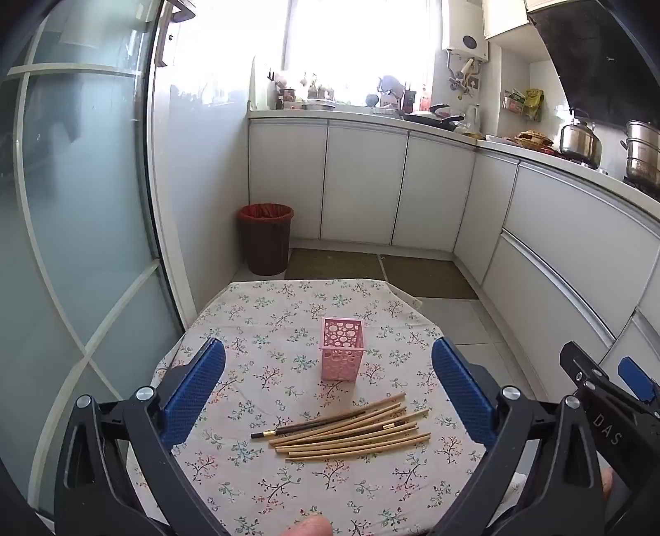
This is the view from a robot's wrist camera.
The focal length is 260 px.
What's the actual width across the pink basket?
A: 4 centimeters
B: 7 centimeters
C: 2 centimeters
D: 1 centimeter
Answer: B
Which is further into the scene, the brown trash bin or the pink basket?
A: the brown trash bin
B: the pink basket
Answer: A
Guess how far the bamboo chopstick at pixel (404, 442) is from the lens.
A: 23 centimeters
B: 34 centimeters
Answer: B
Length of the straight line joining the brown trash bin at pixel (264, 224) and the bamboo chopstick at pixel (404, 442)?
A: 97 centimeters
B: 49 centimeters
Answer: A
